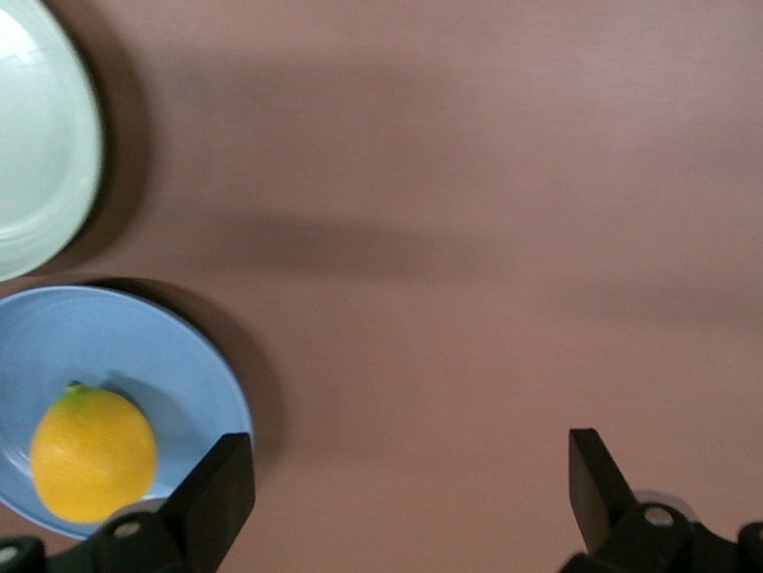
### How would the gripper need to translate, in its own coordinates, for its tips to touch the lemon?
Shift 20.9 cm left, 8.9 cm down and 16.2 cm forward.

